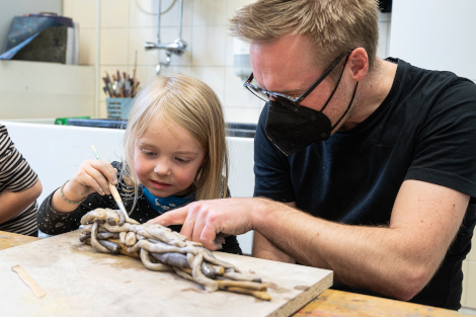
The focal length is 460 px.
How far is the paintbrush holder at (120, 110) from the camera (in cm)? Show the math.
Edge pixels: (106, 102), (133, 102)
Physical size across the view ≈ 16.8 cm
Apparent size = 133 - 106 = 27 px
Depth = focal length · physical size / apparent size = 460 · 16.8 / 27 = 286.2 cm
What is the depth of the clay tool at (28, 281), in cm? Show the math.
Edge pixels: (14, 265), (42, 297)
Physical size across the view ≈ 6.8 cm
Apparent size = √((42 - 14)² + (297 - 265)²) = 43 px
Depth = focal length · physical size / apparent size = 460 · 6.8 / 43 = 72.7 cm
